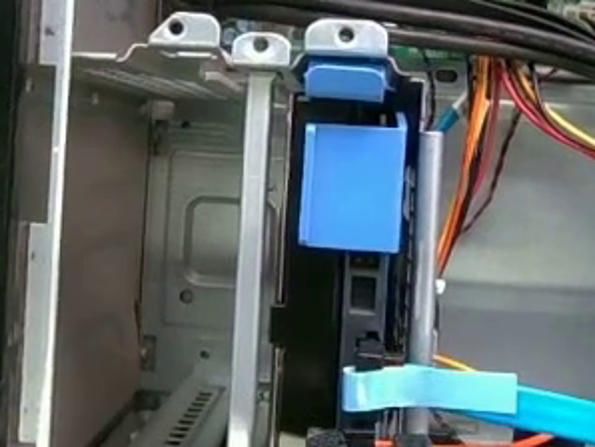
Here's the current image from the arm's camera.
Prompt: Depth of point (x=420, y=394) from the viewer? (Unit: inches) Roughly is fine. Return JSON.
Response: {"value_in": 6}

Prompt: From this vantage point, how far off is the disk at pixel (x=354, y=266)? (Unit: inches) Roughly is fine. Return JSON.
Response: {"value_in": 7}

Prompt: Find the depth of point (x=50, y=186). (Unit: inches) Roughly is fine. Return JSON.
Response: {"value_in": 6}

